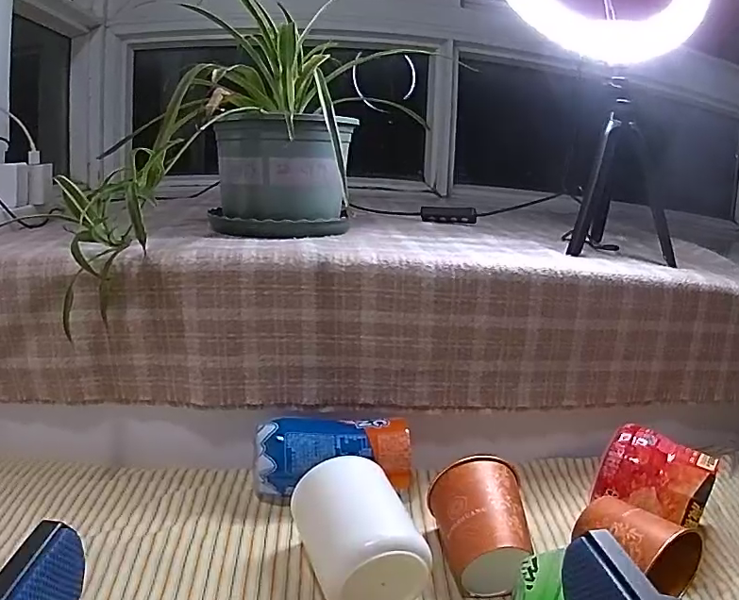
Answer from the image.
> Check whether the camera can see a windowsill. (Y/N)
Y.
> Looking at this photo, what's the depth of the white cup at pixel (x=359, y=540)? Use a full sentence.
Relative to the camera, the white cup at pixel (x=359, y=540) sits at a depth of 0.321 m.
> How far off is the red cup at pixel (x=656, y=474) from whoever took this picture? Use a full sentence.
The camera sees the red cup at pixel (x=656, y=474) at a depth of 0.403 m.
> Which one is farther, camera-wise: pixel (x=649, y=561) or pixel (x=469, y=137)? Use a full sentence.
Of the pair pixel (x=649, y=561) and pixel (x=469, y=137), the one farther out is pixel (x=469, y=137).
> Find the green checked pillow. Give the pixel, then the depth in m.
There isn't a green checked pillow in this view.
